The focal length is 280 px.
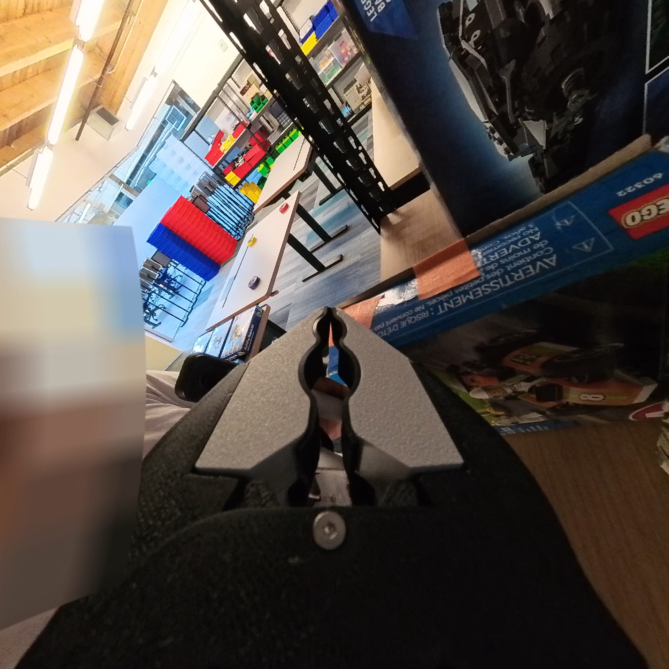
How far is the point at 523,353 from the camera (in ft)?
0.41

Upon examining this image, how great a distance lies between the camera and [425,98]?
0.563 ft

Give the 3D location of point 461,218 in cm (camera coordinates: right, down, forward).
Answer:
(10.4, -9.5, 23.1)

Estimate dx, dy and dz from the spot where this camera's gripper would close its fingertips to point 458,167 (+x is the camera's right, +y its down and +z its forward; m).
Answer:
(0.091, -0.107, 0.049)

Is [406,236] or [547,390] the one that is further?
[406,236]

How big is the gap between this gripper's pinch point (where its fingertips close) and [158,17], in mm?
7090

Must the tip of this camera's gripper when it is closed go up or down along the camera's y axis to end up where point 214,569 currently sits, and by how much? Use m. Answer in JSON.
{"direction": "down", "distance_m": 0.051}

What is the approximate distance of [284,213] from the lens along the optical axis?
2.34 meters

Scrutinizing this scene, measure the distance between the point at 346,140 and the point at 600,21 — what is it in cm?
28.6

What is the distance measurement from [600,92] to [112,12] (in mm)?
6753

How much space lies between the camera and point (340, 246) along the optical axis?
9.906 ft

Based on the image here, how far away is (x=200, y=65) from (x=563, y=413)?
6.97 metres

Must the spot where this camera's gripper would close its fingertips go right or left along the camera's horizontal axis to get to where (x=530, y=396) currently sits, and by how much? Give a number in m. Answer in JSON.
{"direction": "right", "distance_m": 0.110}

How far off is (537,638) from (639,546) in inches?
7.55

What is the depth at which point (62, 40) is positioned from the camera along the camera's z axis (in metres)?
3.43

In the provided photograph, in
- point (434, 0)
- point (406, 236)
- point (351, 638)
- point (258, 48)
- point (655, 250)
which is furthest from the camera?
point (406, 236)

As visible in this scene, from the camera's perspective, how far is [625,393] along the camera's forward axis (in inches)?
5.64

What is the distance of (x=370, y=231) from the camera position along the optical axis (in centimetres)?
278.8

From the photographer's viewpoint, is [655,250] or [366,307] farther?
[366,307]

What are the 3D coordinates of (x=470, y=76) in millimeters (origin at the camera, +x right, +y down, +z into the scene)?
(80, -151, 164)

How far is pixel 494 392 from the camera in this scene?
0.15 metres

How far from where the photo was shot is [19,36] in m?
3.07

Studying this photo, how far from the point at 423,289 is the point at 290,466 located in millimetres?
93

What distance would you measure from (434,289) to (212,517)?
11.1 centimetres

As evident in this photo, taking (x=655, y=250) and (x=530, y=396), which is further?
(x=530, y=396)

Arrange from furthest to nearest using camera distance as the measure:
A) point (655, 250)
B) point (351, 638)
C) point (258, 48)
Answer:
point (258, 48) > point (655, 250) > point (351, 638)

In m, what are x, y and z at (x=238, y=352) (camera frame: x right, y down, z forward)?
(-0.536, 0.103, 1.573)
